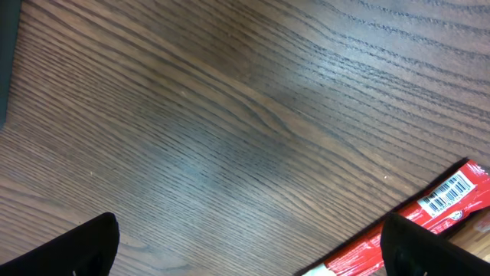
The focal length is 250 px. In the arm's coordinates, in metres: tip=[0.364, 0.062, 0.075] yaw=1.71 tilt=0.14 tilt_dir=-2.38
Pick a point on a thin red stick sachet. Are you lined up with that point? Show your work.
Thin red stick sachet: at (445, 195)
Going straight down, the gripper lands at: (254, 147)
Gap right in the picture ≈ 0.130 m
Gap up in the picture ≈ -0.026 m
Picture right, in the arm's axes = (cos(yaw), sin(yaw)) = (cos(1.71), sin(1.71)) = (-0.139, 0.990)
Picture up, in the arm's axes = (-sin(yaw), cos(yaw)) = (-0.990, -0.139)
Move = gap right × picture right + gap up × picture up = 0.130 × (-0.139, 0.990) + (-0.026) × (-0.990, -0.139) = (0.008, 0.132) m
New position = tip + move = (0.364, 0.062) + (0.008, 0.132) = (0.372, 0.194) m
Length of the move = √(0.008² + 0.132²) = 0.132 m
Lined up (within 0.02 m)? 0.132 ≥ 0.02, so no
